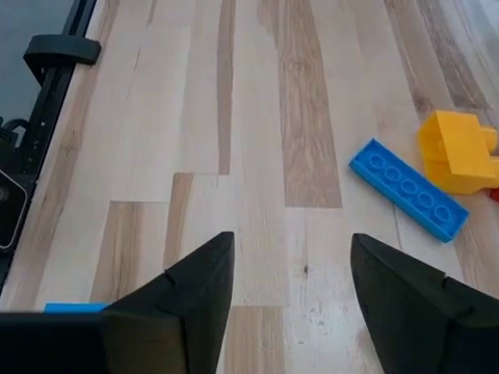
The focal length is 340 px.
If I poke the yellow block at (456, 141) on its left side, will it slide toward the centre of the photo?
no

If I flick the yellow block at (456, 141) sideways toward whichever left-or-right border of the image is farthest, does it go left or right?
left

